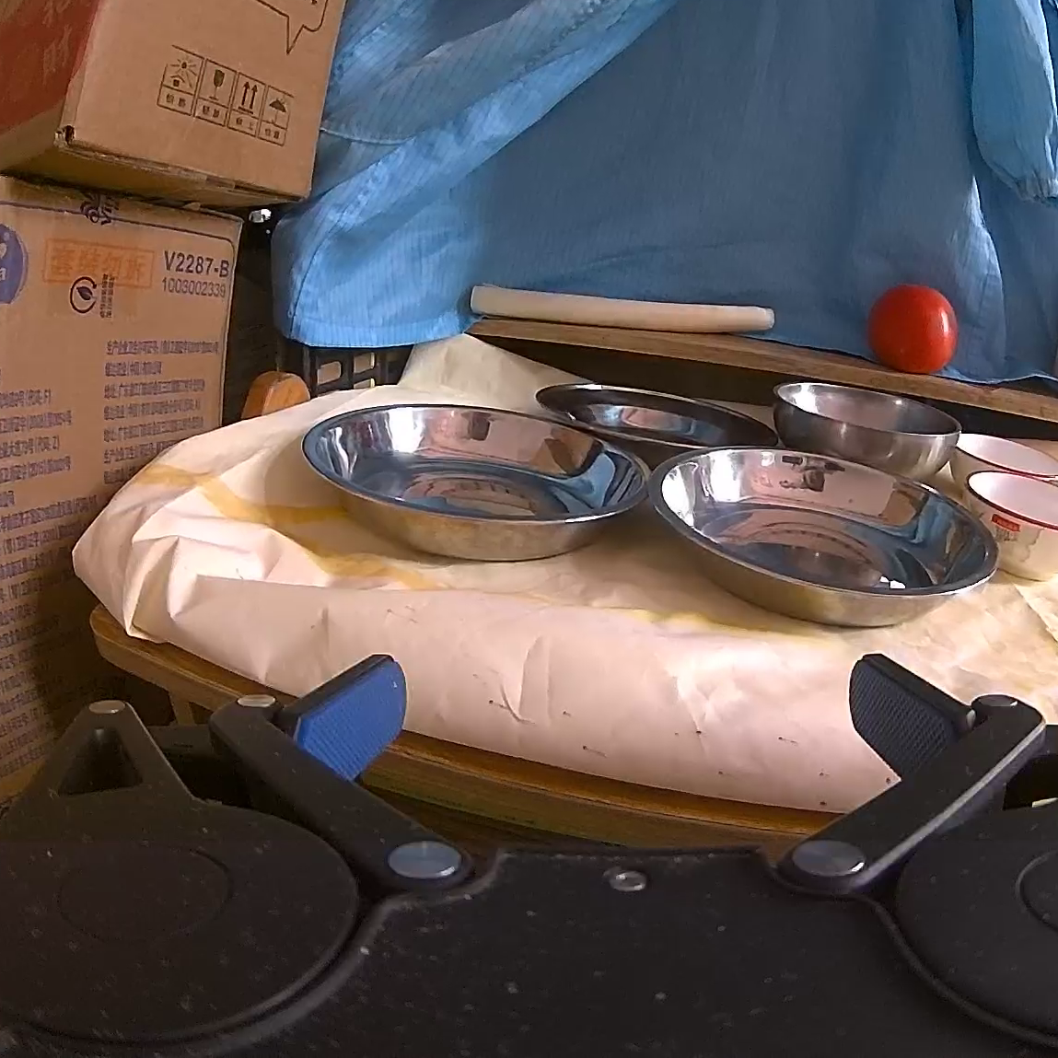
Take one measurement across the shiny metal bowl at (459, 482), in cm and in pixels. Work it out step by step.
Actual size ≈ 14.6 cm
Edges: (313, 468), (644, 500)
Size in pixels = √((644 - 313)² + (500 - 468)²) = 333 px
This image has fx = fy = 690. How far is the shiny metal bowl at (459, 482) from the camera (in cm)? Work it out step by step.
Distance from the camera = focal length × actual size / size in pixels = 690 × 14.6 / 333 = 30.3 cm
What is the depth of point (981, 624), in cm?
27.1
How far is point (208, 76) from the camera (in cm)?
22.3
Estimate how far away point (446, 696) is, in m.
0.18
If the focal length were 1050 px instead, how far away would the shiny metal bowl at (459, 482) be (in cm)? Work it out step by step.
Distance from the camera = focal length × actual size / size in pixels = 1050 × 14.6 / 333 = 46.0 cm
